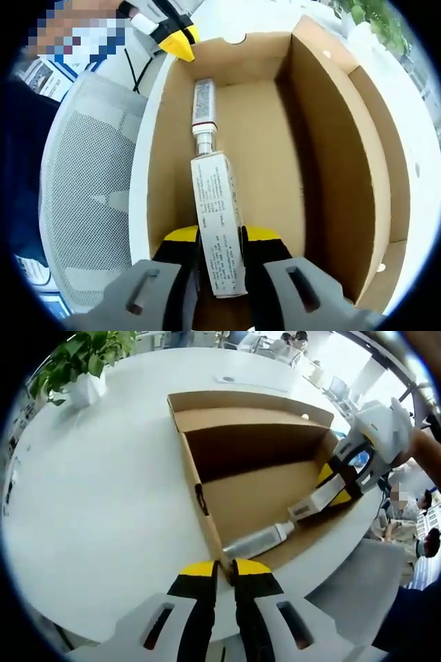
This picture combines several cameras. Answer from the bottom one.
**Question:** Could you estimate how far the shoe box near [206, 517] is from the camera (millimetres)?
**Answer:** It's about 114 millimetres away.

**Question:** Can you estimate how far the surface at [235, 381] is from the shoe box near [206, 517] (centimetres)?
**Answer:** approx 46.7 centimetres

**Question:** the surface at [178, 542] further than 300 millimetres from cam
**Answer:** No

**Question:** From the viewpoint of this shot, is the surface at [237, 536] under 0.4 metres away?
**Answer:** Yes

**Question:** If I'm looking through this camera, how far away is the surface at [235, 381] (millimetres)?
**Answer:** Around 369 millimetres.

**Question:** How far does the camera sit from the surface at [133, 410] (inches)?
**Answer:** That's 9.7 inches.

